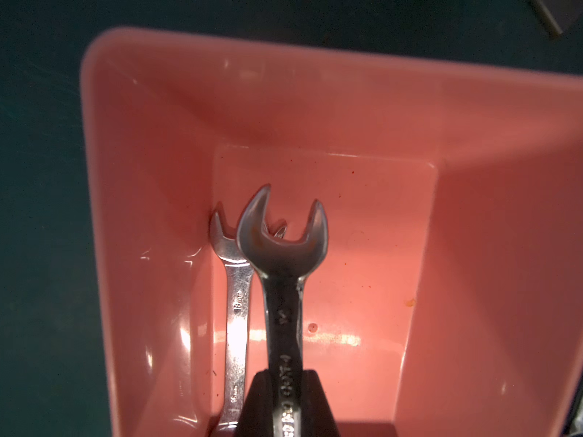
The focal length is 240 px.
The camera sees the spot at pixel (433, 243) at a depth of 14.7 cm.
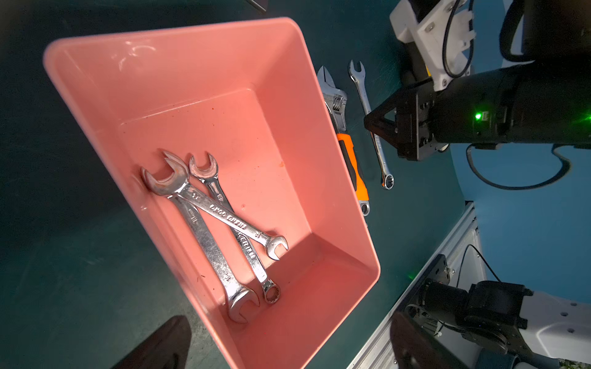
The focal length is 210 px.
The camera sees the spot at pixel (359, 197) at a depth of 31.2 cm.
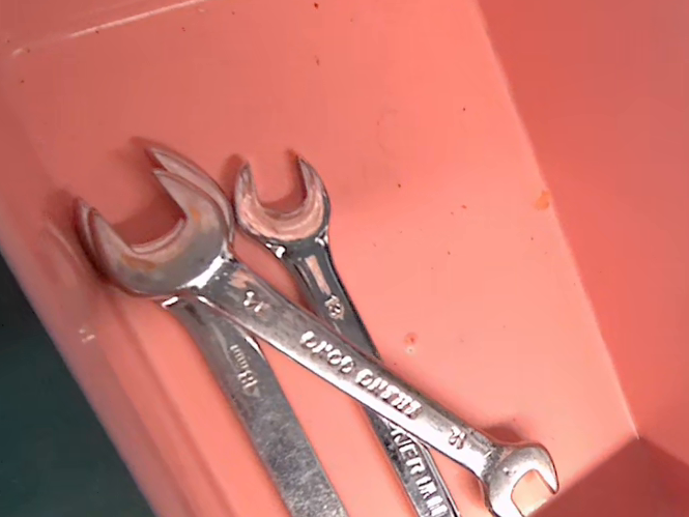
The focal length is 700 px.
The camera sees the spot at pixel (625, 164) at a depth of 20.1 cm.
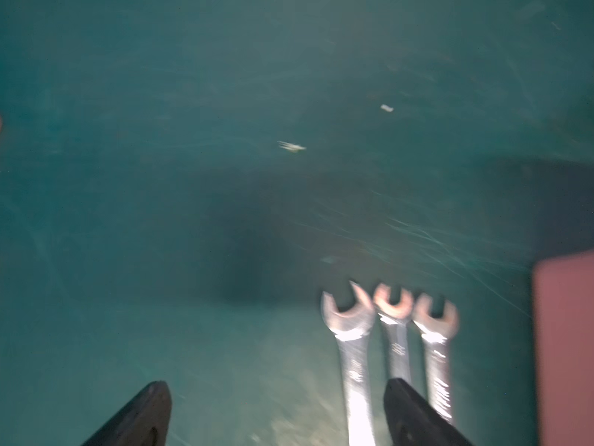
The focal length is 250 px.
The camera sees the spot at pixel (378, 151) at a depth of 19.6 cm.
